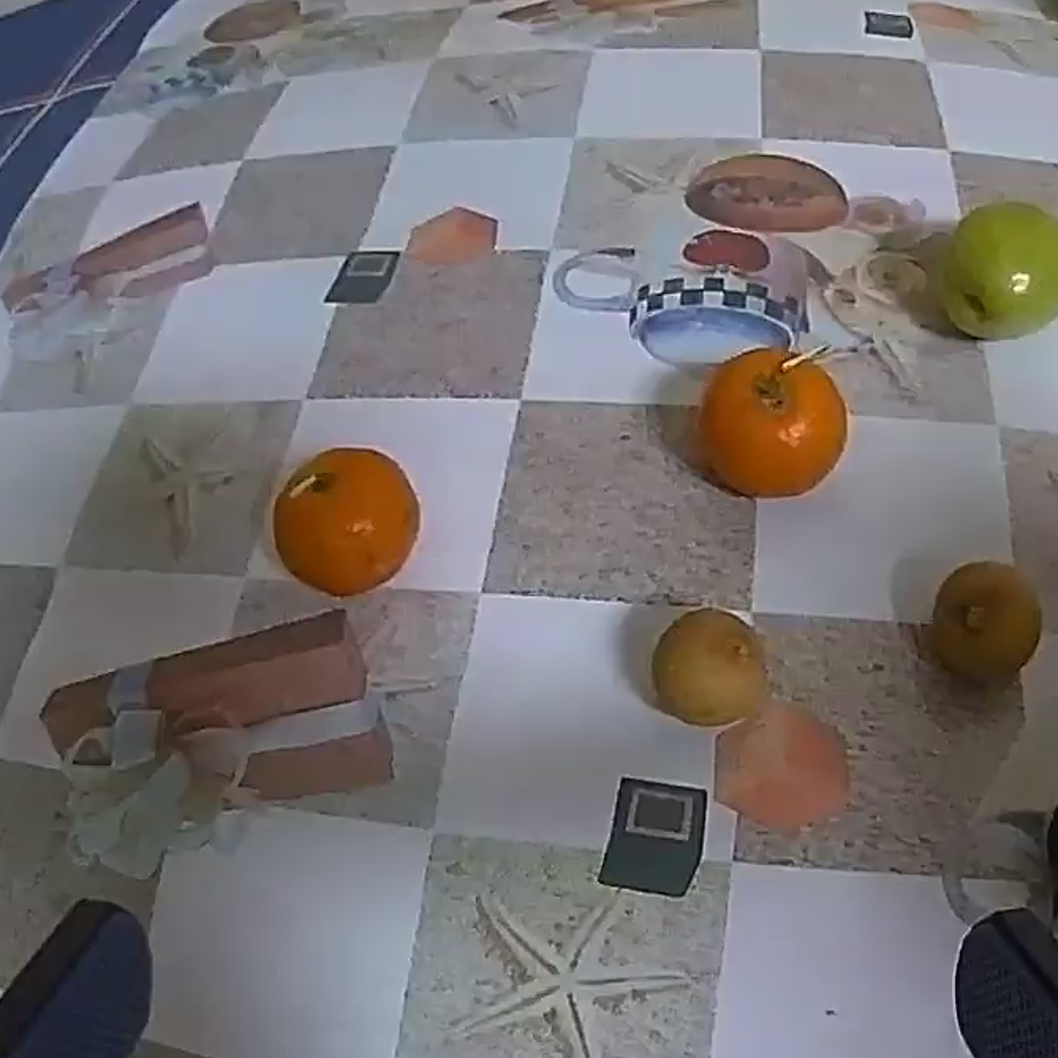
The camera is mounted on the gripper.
Prompt: Does a 0.4 inches opening suffice to grasp the small brownish-yellow round fruit seen at 707,663 across its width?
A: Yes
B: No
Response: B

Prompt: Next, the distance between the green apple seen at 1006,264 and the small brownish-yellow round fruit seen at 707,663.
A: 5.5 inches
B: 1.6 inches
C: 3.0 inches
D: 10.3 inches
Response: A

